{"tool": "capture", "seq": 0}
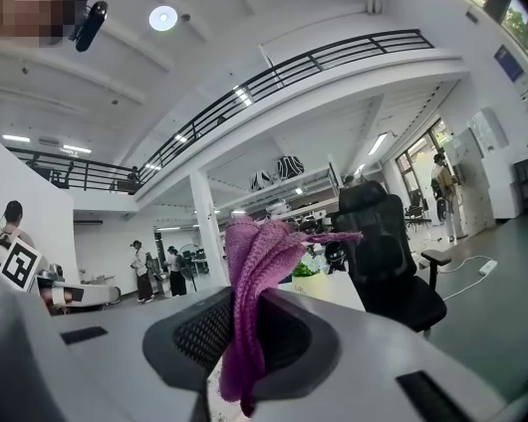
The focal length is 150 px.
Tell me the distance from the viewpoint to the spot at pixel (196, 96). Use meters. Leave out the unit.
3.96
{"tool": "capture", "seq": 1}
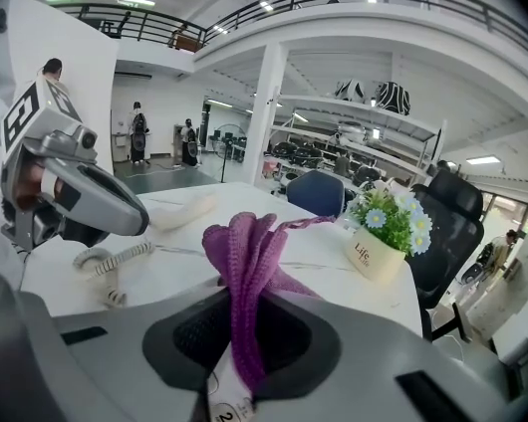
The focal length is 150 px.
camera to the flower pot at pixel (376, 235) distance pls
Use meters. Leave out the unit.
0.26
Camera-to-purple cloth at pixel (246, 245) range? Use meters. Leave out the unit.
0.10
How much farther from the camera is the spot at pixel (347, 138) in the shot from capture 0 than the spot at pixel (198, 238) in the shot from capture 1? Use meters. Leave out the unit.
2.87
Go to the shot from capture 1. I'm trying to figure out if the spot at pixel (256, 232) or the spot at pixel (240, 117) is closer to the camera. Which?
spot at pixel (256, 232)
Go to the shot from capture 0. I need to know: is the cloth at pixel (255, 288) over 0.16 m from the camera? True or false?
False
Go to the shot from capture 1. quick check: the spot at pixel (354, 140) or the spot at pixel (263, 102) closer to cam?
spot at pixel (354, 140)
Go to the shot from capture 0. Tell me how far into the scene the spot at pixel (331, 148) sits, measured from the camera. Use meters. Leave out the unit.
3.46
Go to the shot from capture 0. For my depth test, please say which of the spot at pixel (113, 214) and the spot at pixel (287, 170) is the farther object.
spot at pixel (113, 214)
